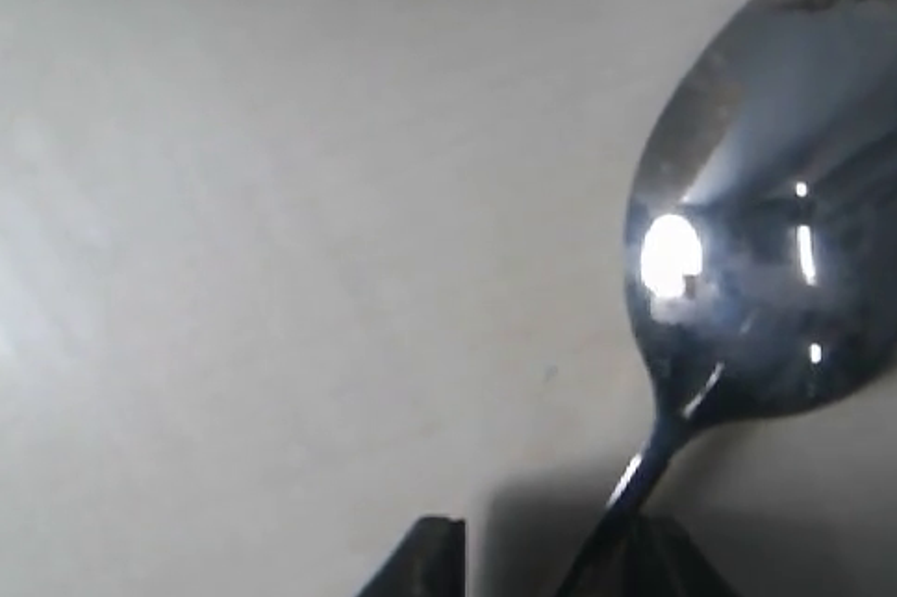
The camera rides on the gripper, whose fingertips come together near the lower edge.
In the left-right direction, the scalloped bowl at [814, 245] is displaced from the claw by 3.1 cm right.
